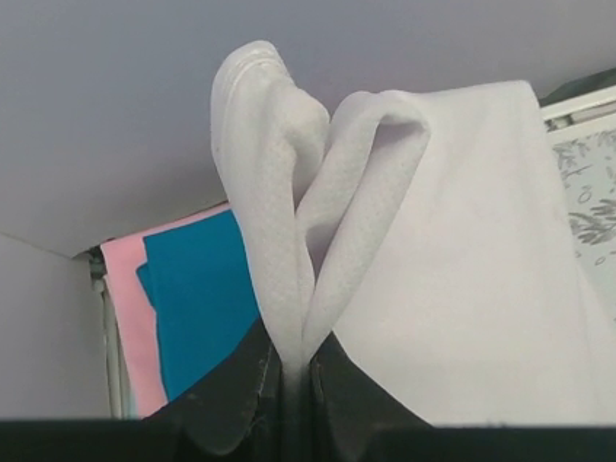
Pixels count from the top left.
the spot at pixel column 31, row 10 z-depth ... 0.23m
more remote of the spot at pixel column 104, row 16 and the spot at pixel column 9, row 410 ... the spot at pixel column 9, row 410
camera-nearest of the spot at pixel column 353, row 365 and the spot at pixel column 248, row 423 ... the spot at pixel column 248, row 423
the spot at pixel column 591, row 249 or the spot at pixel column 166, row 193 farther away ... the spot at pixel column 166, row 193
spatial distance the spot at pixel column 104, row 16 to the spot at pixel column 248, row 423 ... 0.22m
